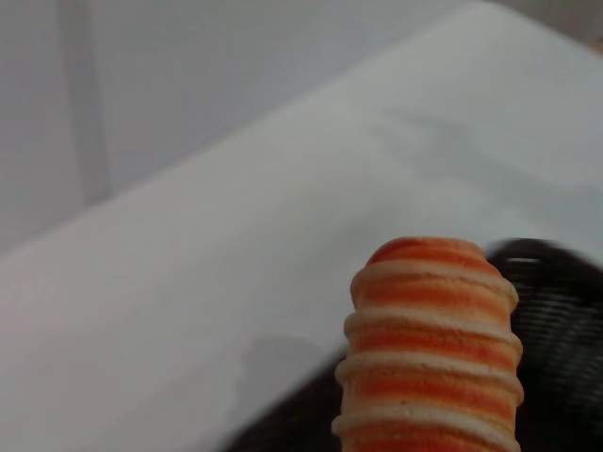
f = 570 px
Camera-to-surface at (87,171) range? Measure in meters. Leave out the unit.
0.477
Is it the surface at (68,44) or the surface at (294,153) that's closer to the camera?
surface at (68,44)
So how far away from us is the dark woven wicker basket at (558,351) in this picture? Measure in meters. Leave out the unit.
0.372
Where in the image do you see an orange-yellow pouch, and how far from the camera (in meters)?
Not in view
